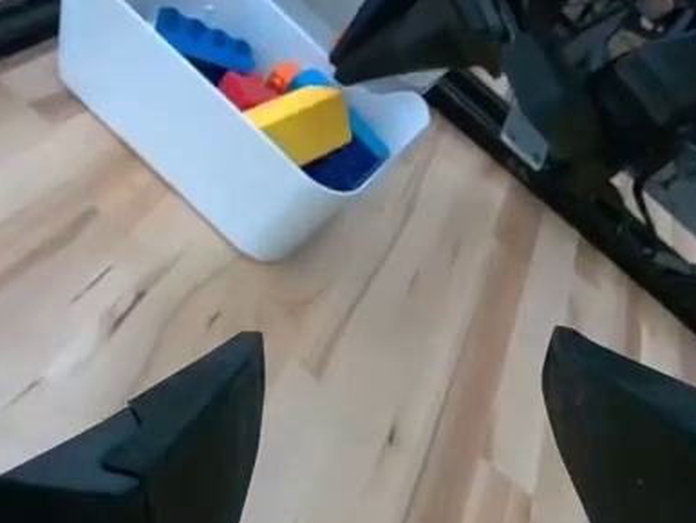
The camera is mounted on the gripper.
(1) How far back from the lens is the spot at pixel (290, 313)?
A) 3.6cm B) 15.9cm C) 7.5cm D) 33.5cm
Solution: D
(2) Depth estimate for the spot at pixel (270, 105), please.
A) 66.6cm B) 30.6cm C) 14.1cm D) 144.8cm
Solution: B
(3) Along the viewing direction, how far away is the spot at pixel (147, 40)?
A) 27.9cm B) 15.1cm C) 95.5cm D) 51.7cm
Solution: A
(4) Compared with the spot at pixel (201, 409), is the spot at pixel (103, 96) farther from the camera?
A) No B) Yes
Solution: B
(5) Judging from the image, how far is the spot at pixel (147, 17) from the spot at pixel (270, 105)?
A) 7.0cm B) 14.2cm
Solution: B
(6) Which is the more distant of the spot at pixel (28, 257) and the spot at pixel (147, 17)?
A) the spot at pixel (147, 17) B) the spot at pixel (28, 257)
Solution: A
